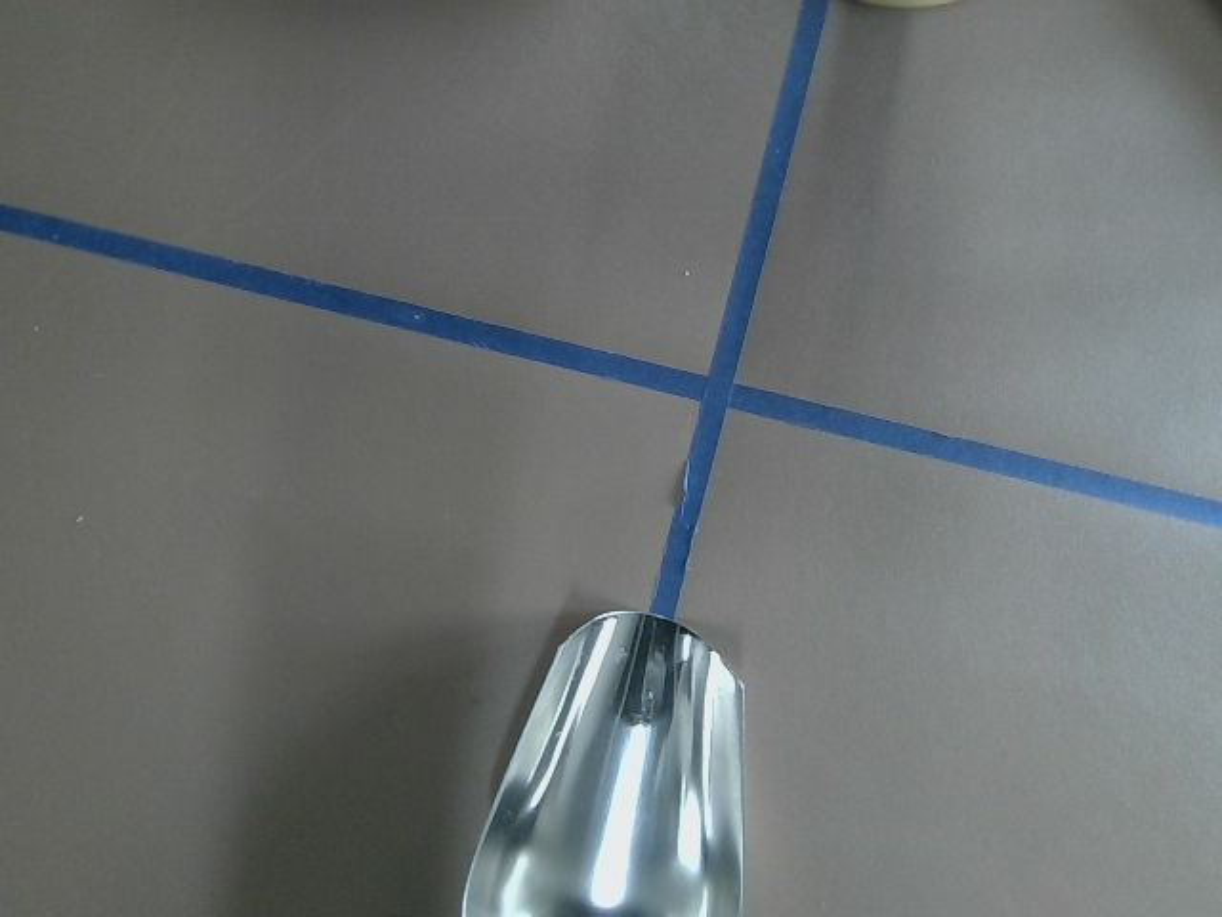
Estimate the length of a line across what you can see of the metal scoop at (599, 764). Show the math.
Actual span ~ 8.5 cm
Opposite edges: (508, 764), (741, 764)
Span in pixels = 741 - 508 = 233 px
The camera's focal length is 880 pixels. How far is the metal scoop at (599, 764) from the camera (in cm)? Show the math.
Distance from the camera = focal length * actual span / span in pixels = 880 * 8.5 / 233 = 32.1 cm
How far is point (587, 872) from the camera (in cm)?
31.4
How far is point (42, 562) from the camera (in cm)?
33.5
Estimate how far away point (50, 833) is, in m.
0.338
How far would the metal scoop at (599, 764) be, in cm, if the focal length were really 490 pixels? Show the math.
Distance from the camera = focal length * actual span / span in pixels = 490 * 8.5 / 233 = 17.9 cm
